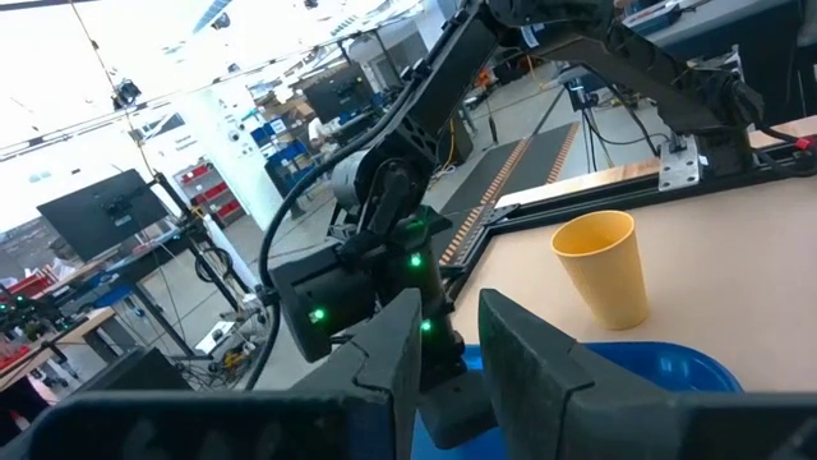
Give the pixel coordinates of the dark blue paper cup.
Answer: I'd need a view that shows the dark blue paper cup, and this one doesn't.
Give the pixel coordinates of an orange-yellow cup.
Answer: (x=601, y=266)
